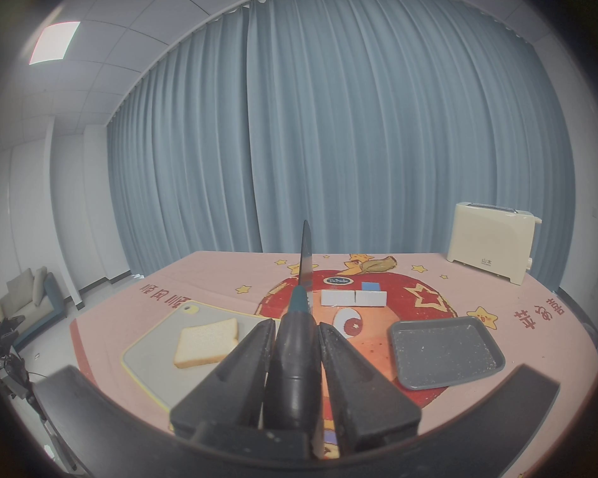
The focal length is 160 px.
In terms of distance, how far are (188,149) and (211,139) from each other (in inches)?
11.09

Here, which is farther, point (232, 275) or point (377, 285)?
point (232, 275)

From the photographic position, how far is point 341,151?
33.90 inches

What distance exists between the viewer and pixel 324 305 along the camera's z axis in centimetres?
28.7

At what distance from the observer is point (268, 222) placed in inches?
42.24

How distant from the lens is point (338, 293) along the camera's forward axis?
281mm

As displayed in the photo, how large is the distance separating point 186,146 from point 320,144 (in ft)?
3.627

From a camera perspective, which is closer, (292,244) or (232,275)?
(232,275)

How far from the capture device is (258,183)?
993 millimetres

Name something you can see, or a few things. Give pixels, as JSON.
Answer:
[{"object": "dark knife", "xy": [305, 249]}, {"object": "grey tray-like plate", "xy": [444, 352]}, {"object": "cream toaster", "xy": [493, 240]}]

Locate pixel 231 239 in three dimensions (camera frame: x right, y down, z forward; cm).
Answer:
(-52.0, 0.7, 120.9)

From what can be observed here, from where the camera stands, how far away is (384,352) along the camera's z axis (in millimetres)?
175

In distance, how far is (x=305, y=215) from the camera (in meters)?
1.058

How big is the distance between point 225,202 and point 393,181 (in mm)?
1112

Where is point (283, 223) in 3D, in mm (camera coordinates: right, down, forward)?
(-103, -100, 1066)

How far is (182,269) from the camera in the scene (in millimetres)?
493

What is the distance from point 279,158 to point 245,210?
410 millimetres

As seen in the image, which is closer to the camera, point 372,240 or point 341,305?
point 341,305
